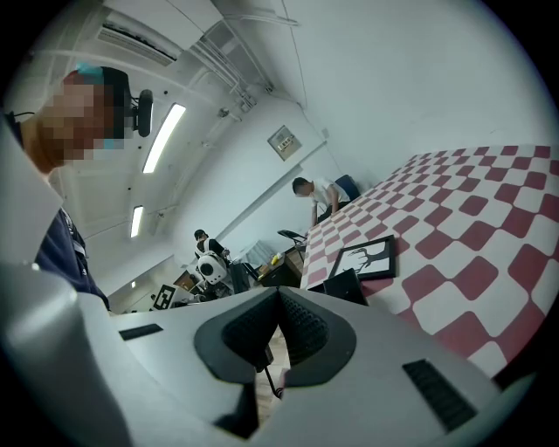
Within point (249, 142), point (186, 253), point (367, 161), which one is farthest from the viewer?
point (186, 253)

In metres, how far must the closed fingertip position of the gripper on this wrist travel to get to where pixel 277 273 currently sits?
1.580

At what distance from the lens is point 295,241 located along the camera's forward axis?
198.4 cm

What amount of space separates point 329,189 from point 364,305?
1.499 meters

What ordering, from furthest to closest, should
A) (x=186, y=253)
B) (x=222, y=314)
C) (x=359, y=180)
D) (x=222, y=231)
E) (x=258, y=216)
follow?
(x=186, y=253) → (x=222, y=231) → (x=258, y=216) → (x=359, y=180) → (x=222, y=314)

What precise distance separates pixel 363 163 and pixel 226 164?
8.656 ft

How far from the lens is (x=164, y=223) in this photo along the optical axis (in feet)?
11.780

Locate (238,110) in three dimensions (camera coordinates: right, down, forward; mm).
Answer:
(-807, -2208, 2066)

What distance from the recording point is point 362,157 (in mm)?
1470

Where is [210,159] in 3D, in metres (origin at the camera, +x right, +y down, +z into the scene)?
(-1.615, -1.483, 2.709)

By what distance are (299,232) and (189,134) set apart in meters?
3.073

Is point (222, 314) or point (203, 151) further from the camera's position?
point (203, 151)

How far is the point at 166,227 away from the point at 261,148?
14.100 ft

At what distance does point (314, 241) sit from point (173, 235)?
5037mm

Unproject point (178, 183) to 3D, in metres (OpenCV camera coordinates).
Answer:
(-2.460, -0.944, 2.672)

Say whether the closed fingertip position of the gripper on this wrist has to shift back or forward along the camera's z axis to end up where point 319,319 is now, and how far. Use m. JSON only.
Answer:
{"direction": "back", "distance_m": 0.037}

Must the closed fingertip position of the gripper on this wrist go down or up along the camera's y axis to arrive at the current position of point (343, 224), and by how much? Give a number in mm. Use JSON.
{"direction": "up", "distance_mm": 41}

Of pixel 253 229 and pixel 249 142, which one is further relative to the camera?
pixel 253 229

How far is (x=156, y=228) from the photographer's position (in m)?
3.423

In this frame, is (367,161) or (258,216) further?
(258,216)

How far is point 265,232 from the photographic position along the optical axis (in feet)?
10.048

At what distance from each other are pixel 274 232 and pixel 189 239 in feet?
9.371

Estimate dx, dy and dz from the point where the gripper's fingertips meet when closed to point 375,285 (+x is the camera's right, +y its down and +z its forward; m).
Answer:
(0.238, 0.099, 0.156)

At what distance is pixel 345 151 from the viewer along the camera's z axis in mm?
1836

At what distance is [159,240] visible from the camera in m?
3.676

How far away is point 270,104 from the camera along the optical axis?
206.7 cm

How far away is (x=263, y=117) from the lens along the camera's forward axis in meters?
2.192
